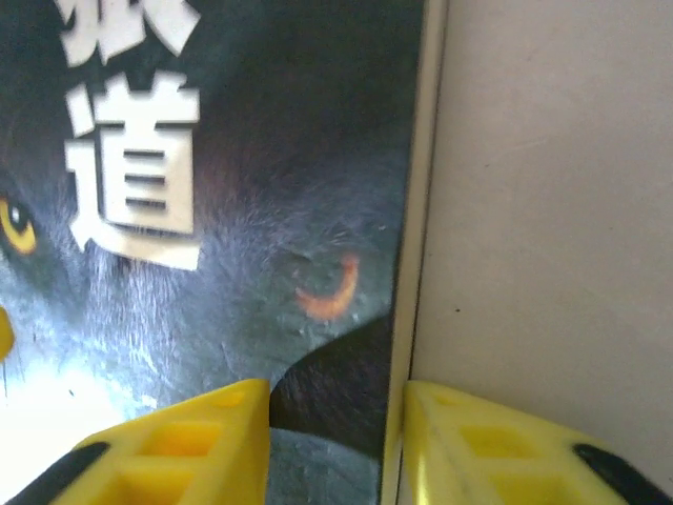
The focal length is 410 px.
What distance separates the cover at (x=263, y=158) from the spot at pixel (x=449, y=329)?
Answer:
52 mm
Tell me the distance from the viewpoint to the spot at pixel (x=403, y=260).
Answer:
77 mm
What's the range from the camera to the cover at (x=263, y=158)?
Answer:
85 mm
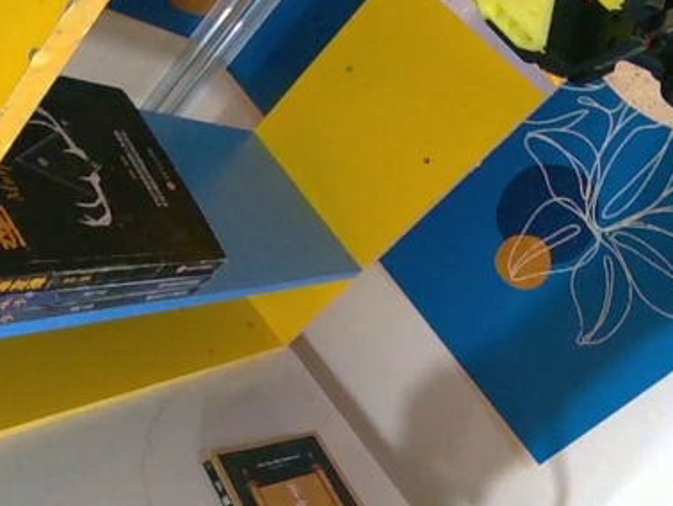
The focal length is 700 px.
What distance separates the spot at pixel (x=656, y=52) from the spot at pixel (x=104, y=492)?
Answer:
460 mm
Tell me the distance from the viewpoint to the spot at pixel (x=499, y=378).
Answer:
782 mm
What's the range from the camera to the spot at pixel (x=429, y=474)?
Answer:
825 mm
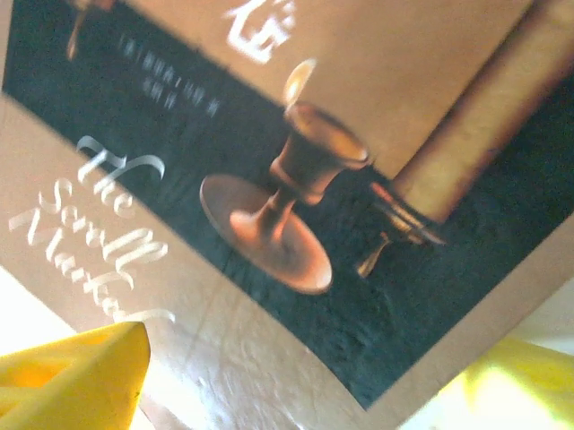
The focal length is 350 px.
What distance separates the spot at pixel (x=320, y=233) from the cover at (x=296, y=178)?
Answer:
14 mm
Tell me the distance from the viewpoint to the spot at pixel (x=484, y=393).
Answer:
71 mm
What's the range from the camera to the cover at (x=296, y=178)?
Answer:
80 mm
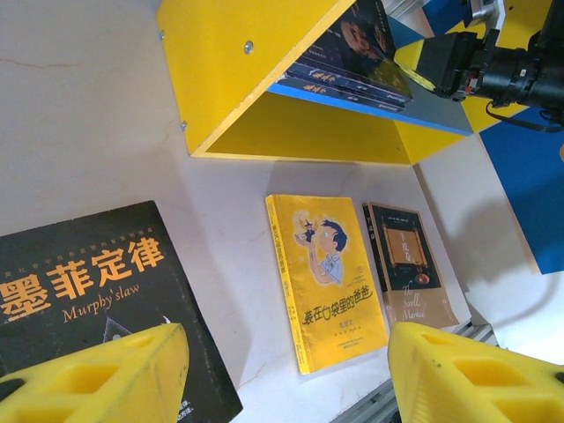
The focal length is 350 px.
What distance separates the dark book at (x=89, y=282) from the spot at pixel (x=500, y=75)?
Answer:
458 mm
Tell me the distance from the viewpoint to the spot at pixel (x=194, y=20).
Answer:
368 mm
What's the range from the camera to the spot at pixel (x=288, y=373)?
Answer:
372 mm
